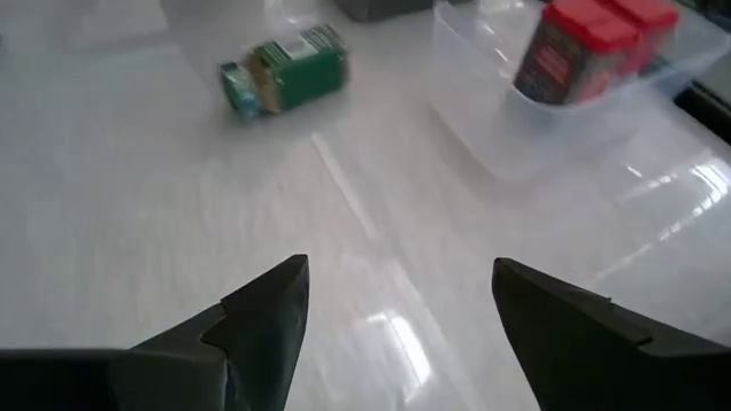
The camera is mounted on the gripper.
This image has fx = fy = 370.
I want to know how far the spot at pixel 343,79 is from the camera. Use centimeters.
approx. 34 centimeters
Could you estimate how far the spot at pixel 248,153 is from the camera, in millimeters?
approx. 310 millimeters
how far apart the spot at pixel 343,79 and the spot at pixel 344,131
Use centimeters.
approx. 5 centimeters
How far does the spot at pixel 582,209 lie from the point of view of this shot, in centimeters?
approx. 28 centimeters
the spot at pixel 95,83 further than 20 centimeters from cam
yes
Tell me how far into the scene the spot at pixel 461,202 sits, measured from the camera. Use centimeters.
approx. 29 centimeters
